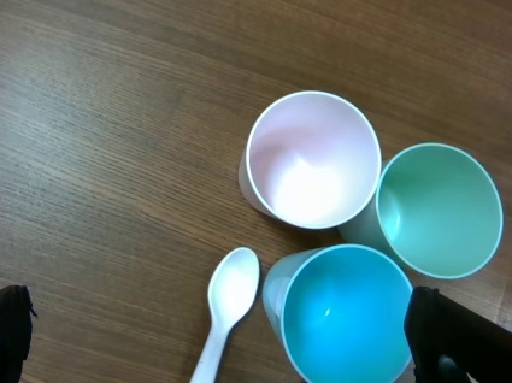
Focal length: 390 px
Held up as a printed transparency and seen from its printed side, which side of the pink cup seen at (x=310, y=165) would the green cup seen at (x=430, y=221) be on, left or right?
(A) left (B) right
(B)

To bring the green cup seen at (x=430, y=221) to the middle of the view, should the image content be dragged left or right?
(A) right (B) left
(B)

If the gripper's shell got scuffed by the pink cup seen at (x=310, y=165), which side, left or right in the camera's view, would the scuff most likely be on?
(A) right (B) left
(A)

